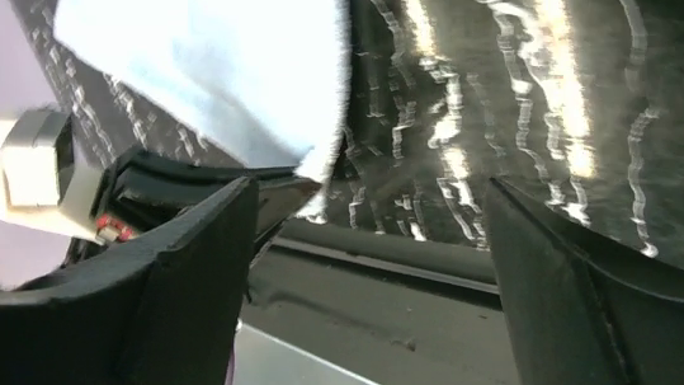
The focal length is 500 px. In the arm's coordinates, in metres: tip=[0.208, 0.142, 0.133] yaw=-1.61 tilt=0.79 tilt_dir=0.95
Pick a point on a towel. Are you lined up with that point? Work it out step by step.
Towel: at (216, 14)
Spot straight below the gripper: (539, 71)
Gap right in the picture ≈ -0.231 m
Gap up in the picture ≈ -0.006 m (measured parallel to the ground, though from here the point appears above the landing spot)
Picture right, in the arm's axes = (cos(yaw), sin(yaw)) = (cos(-1.61), sin(-1.61)) = (-0.039, -0.999)
Picture up, in the arm's axes = (-sin(yaw), cos(yaw)) = (0.999, -0.039)
Move = gap right × picture right + gap up × picture up = -0.231 × (-0.039, -0.999) + (-0.006) × (0.999, -0.039) = (0.003, 0.231) m
Target = tip + move = (0.208, 0.142) + (0.003, 0.231) = (0.211, 0.373) m
Distance to move = √(0.003² + 0.231²) = 0.231 m
Lined up (within 0.02 m)? 0.231 ≥ 0.02, so no
